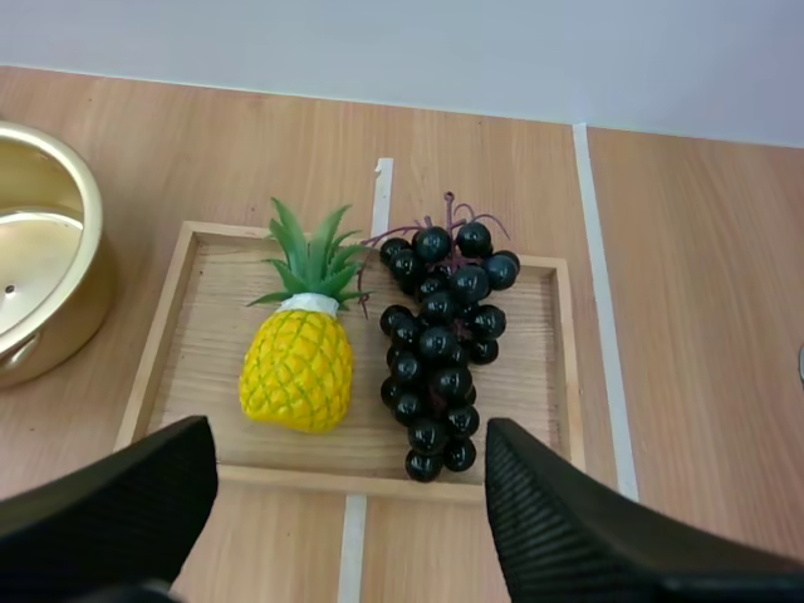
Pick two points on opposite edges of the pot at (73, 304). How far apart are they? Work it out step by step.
True span ≈ 13.2 cm
Edges: (57, 141), (57, 363)
Apparent span = 363 - 141 = 222 px
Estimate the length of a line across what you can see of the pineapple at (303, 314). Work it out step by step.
True span ≈ 11.2 cm
Edges: (290, 427), (313, 235)
Apparent span = √((313 - 290)² + (427 - 235)²) = 193 px
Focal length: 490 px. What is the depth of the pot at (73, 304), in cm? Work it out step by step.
Distance from the camera = focal length × true span / apparent span = 490 × 13.2 / 222 = 29.1 cm
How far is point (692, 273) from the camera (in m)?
0.367
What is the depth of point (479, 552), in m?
0.277
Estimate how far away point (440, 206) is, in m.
0.375
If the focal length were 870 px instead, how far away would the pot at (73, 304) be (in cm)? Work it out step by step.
Distance from the camera = focal length × true span / apparent span = 870 × 13.2 / 222 = 51.7 cm
